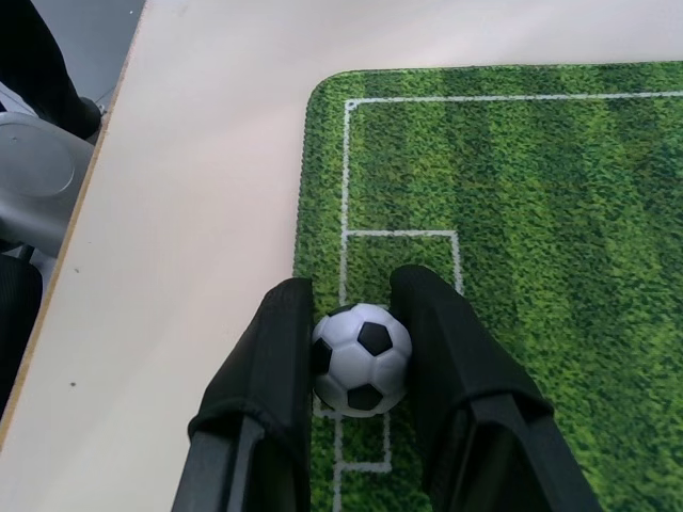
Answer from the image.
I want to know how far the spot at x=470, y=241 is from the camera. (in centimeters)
Estimated at 10.9 centimeters.
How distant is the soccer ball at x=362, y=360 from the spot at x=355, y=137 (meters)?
It's about 0.073 meters.
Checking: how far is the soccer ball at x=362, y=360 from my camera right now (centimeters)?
7.7 centimeters.
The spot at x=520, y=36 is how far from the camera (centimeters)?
Somewhere near 14.2 centimeters.
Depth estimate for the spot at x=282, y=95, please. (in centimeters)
I'd say 13.8 centimeters.
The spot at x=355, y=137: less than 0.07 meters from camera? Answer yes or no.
no
